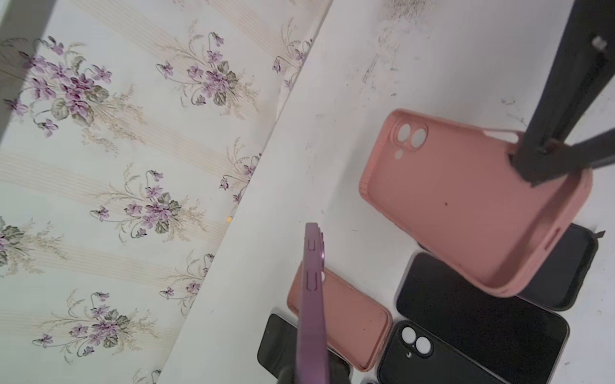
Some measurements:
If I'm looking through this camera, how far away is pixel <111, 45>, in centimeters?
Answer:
46.3 centimeters
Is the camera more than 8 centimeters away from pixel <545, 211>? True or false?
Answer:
True
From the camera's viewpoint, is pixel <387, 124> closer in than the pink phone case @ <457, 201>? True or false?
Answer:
False
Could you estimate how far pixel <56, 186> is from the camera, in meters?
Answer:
0.472 meters
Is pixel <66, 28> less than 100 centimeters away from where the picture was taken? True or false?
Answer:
True
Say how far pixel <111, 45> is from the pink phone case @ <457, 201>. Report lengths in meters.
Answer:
0.495 meters
